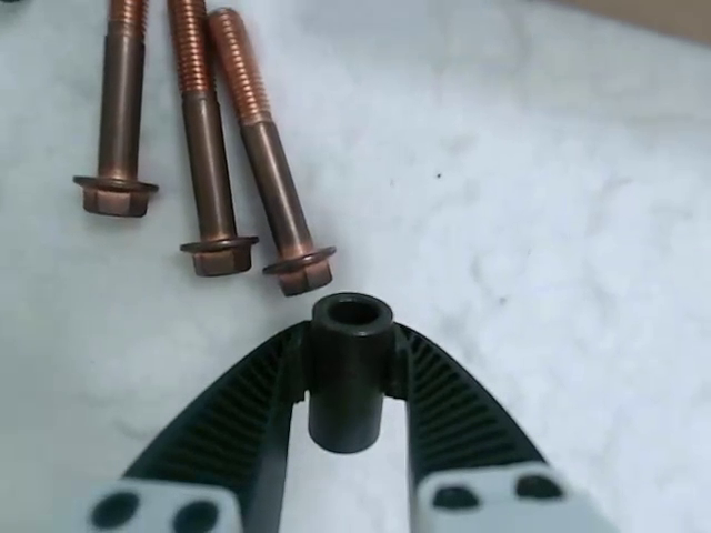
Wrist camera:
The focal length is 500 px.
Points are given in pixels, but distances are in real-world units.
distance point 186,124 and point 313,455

Approx. 10.5 centimeters.

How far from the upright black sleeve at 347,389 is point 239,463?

Approx. 3.7 centimeters.

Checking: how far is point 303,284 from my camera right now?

Approx. 13.5 centimeters.

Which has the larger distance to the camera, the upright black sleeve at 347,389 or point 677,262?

Point 677,262.

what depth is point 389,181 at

Approx. 14.4 centimeters.

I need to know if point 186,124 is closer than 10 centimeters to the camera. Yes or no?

No.

